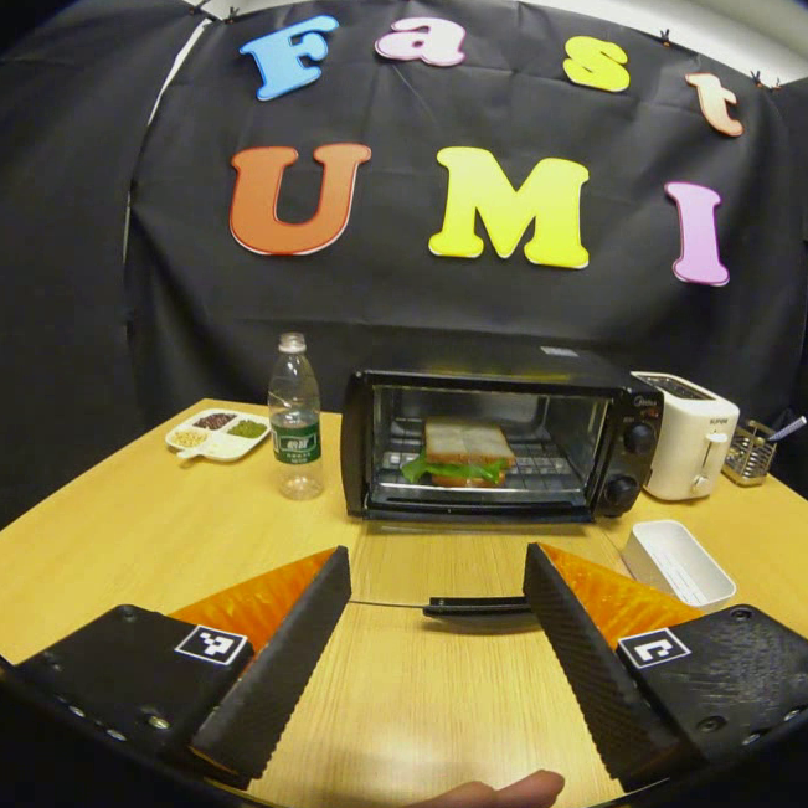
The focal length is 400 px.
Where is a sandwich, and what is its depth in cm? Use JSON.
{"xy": [466, 459], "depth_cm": 41.1}
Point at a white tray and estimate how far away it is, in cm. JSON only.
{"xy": [206, 441], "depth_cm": 49.5}
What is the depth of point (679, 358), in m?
0.798
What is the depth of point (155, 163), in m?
0.584
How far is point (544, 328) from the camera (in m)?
0.780
